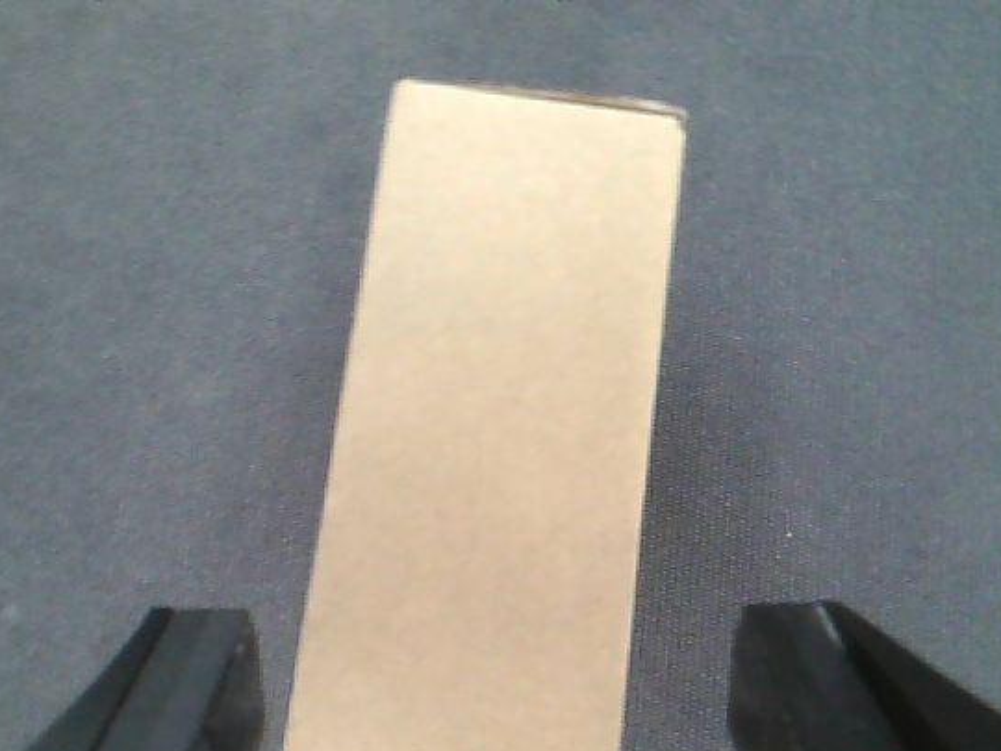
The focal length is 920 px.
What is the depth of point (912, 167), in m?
0.321
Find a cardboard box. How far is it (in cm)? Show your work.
Pixel: (451, 750)
Edge pixels: (329, 482), (638, 514)
Span in the image = sqrt((638 - 329)^2 + (514 - 482)^2) = 311 px
Actual span: about 5.2 cm
Distance from the camera = focal length * actual span / span in the image = 920 * 5.2 / 311 = 15.4 cm
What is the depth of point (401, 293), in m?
0.161
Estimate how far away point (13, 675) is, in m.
0.301
